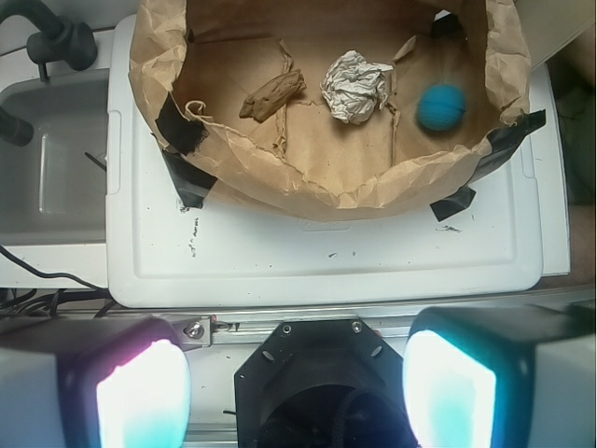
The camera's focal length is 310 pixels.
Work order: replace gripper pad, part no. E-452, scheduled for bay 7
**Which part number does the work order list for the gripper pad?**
E-452

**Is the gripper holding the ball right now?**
No, the ball is sitting inside the brown paper container.

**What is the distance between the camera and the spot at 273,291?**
around 28.0 cm

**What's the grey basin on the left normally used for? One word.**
Washing

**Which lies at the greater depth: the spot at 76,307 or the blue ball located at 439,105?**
the spot at 76,307

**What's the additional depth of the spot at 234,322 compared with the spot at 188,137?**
around 10.7 cm

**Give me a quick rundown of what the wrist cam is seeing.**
The view looks down at an open brown paper container held with black tape on a white plastic lid or tray. Inside it are a blue ball, a crumpled whitish wad and a crumpled brown piece. A grey sink with a dark faucet is at the left, and the gripper with two brightly glowing sides is along the bottom.

